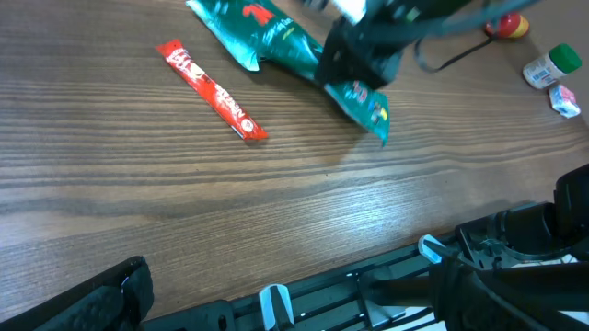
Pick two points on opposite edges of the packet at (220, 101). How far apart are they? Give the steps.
Actual span ~ 14.9 cm
Endpoints: (165, 43), (256, 139)
Span in pixels = sqrt((256 - 165)**2 + (139 - 43)**2) = 132 px
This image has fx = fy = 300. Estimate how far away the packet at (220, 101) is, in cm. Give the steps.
Distance from the camera = focal length * actual span / span in pixels = 300 * 14.9 / 132 = 33.9 cm
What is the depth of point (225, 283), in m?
0.274
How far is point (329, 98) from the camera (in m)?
0.418
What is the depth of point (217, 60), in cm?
37.0
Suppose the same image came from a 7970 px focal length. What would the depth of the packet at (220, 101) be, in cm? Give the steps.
Distance from the camera = focal length * actual span / span in pixels = 7970 * 14.9 / 132 = 899.6 cm
